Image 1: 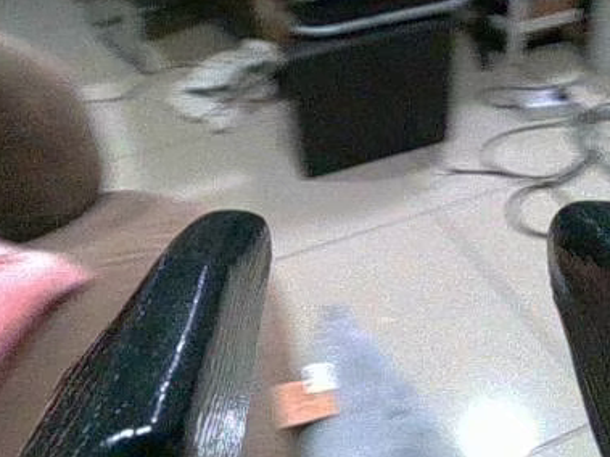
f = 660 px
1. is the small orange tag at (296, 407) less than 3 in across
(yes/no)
yes
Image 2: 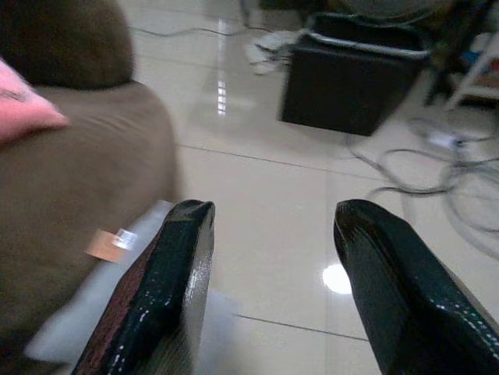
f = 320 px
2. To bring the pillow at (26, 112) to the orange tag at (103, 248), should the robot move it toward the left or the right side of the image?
right
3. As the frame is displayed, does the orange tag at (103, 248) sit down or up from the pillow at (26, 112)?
down
